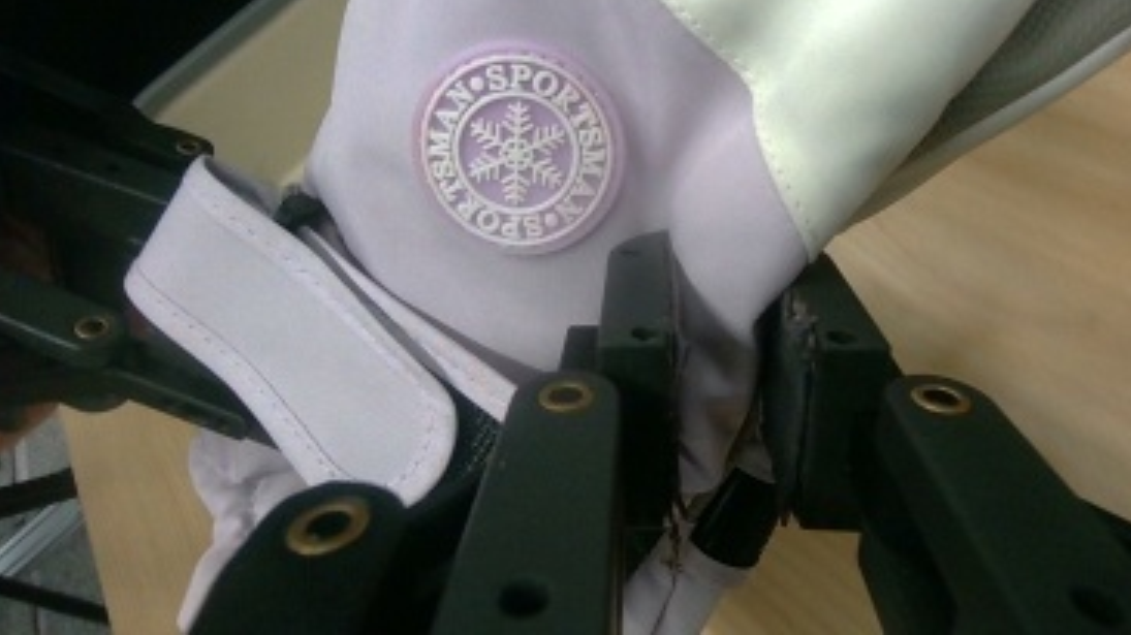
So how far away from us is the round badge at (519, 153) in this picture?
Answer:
3.6 inches
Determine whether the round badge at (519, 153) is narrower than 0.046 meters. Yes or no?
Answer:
yes
